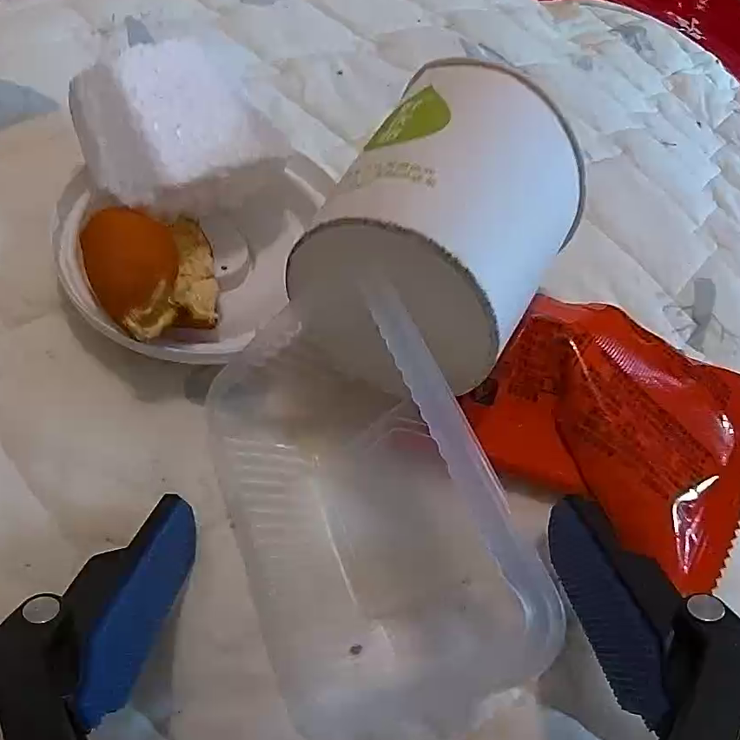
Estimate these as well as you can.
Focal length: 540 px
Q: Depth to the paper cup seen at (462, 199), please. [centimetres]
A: 10.8
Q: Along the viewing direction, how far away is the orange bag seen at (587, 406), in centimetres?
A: 12.5
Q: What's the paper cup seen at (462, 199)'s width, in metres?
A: 0.051
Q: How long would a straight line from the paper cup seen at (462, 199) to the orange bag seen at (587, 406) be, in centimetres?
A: 6.0
